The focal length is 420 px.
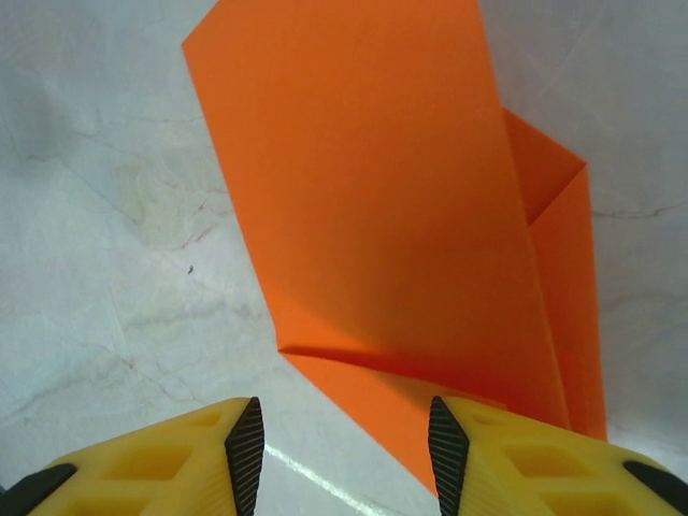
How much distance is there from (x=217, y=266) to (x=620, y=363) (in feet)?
0.420

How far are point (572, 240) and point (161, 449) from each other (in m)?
0.094

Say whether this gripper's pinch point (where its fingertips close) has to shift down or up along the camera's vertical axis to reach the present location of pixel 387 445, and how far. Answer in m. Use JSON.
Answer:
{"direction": "down", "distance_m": 0.023}

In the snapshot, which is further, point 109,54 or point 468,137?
point 109,54

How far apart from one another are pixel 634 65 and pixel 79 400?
265 mm

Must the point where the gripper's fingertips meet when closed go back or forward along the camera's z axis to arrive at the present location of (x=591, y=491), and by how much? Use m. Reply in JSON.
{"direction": "back", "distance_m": 0.036}

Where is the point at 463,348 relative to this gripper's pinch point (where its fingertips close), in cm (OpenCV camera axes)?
(2.7, -1.4, 0.5)

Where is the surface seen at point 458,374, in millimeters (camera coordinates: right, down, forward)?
(28, 27, 99)

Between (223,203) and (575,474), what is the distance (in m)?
0.128

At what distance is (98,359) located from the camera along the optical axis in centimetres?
20.5

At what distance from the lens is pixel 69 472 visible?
62 mm

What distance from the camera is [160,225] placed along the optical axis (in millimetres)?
168

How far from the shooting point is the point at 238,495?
0.250 ft

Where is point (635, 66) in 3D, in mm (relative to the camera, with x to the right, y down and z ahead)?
(64, -41, 89)

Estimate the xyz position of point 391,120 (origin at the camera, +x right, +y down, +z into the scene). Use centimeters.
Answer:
(1.2, -3.2, 9.7)

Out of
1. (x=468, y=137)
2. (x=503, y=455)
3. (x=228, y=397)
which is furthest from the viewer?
(x=228, y=397)

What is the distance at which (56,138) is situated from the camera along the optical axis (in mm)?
192

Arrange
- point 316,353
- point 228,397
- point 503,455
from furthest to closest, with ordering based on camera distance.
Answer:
point 228,397
point 316,353
point 503,455

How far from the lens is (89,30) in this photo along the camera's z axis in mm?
170

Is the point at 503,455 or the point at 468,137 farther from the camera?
the point at 468,137

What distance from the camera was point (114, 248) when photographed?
18.5 centimetres

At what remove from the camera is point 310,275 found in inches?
4.62

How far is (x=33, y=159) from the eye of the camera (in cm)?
20.4

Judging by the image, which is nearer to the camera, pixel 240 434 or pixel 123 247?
pixel 240 434

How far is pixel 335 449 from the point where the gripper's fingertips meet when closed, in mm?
60

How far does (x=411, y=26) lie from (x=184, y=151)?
9.7 cm

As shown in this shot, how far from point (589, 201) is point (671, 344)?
3.7 cm
